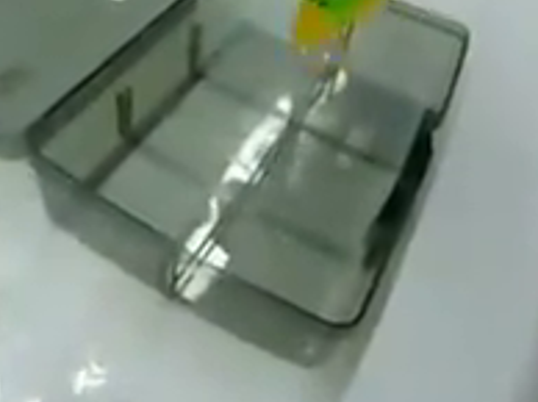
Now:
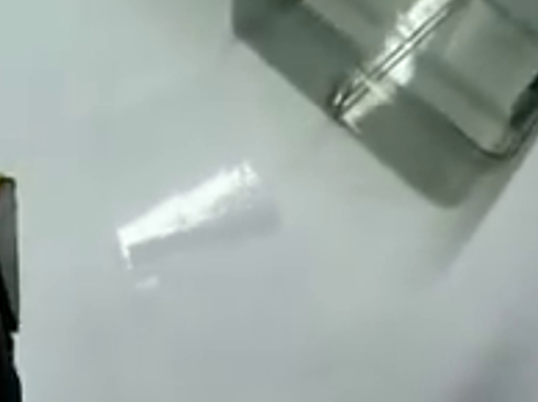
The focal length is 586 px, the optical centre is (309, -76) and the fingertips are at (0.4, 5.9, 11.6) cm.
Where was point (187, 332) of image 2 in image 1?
out of view
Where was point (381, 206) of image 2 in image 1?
[240, 379]
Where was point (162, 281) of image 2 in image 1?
out of view
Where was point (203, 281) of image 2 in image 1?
out of view
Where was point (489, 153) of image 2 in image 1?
[338, 323]
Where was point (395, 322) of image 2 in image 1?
out of view
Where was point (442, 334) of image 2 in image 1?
out of view
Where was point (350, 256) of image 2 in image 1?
out of view
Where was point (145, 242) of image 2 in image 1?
out of view
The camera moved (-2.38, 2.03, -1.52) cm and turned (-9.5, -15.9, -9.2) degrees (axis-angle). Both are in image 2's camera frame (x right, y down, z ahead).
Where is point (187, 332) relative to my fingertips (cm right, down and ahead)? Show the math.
Match in image 1: out of view, so can't triangulate
Depth ~ 14.2 cm
Right of the camera ~ -3.7 cm
Down from the camera ~ 12.3 cm
Offset = (right, down, depth) - fingertips = (-3.7, 12.3, 14.2) - (0.4, 5.9, 11.6) = (-4.1, 6.4, 2.6) cm
Between the fingers? no
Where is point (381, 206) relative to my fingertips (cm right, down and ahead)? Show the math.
Match in image 1: (240, 379)
Lens distortion: too large to triangulate
Depth ~ 18.5 cm
Right of the camera ~ 2.5 cm
Down from the camera ~ 9.8 cm
Offset = (right, down, depth) - fingertips = (2.5, 9.8, 18.5) - (0.4, 5.9, 11.6) = (2.1, 3.9, 6.9) cm
Between the fingers? no
